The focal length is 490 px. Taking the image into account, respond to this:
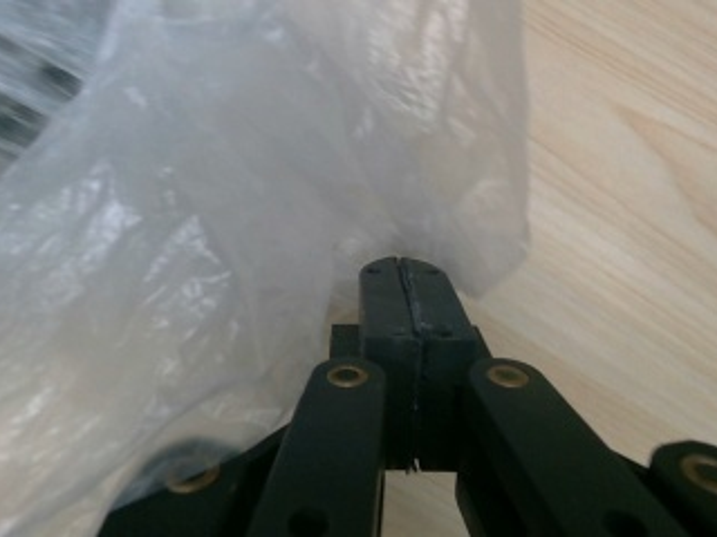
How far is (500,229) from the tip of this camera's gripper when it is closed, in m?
0.03

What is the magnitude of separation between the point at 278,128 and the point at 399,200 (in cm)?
3.4

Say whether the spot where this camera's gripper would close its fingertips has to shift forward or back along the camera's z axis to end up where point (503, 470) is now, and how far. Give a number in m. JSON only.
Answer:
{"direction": "back", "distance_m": 0.053}

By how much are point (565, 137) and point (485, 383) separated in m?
0.09

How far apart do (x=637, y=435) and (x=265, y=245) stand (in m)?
0.11

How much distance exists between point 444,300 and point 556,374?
0.188 ft

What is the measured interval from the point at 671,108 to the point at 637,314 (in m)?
0.06

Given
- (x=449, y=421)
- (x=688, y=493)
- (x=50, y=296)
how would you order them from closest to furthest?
(x=688, y=493), (x=449, y=421), (x=50, y=296)

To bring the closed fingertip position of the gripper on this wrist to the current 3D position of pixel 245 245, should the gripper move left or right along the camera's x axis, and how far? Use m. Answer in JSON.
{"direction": "left", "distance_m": 0.035}

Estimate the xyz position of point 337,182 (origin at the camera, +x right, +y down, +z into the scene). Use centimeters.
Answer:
(-0.5, -2.1, 12.0)

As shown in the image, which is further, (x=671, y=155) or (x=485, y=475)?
(x=671, y=155)

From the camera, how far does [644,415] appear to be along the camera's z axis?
5.00 inches

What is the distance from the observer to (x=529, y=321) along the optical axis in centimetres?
12.8

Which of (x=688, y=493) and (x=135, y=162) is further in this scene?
(x=135, y=162)

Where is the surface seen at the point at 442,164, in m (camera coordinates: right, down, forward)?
(0.020, -0.025, 0.119)

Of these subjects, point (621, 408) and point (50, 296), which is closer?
point (50, 296)

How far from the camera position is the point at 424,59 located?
120 millimetres

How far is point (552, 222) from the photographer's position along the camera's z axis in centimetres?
13.1

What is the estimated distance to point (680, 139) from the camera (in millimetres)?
136

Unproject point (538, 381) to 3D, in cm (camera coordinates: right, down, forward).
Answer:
(2.6, 1.7, 7.1)

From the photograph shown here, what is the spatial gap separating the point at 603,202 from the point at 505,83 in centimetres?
4.2

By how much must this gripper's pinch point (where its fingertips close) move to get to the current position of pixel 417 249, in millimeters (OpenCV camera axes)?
(6, -11, 8)

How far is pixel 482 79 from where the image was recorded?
0.390 ft

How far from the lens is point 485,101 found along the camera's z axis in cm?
11.9

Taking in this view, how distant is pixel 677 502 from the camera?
5.4 centimetres

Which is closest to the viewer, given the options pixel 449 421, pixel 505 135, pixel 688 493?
pixel 688 493

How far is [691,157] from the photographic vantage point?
0.446ft
